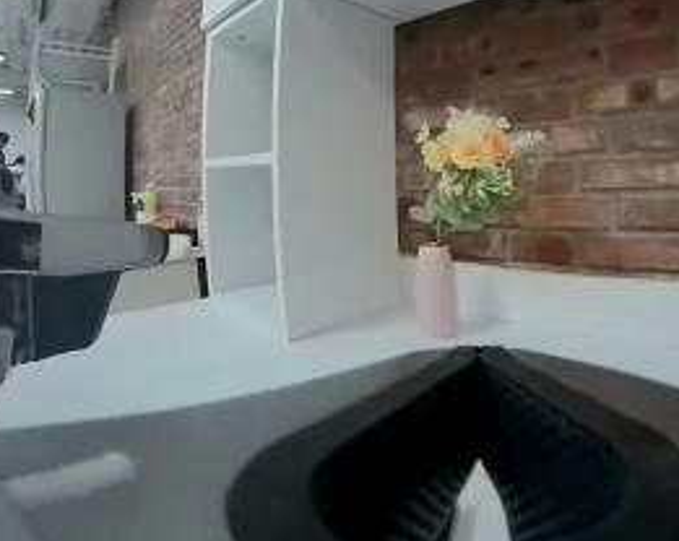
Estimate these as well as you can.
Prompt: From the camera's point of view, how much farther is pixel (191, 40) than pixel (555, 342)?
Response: 112 centimetres.

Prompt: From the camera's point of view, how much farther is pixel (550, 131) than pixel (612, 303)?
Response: 8 centimetres.

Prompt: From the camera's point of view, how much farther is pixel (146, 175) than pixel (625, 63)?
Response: 186 centimetres.

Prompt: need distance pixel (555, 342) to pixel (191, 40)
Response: 181 centimetres.

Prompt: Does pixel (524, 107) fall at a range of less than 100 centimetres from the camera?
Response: Yes.

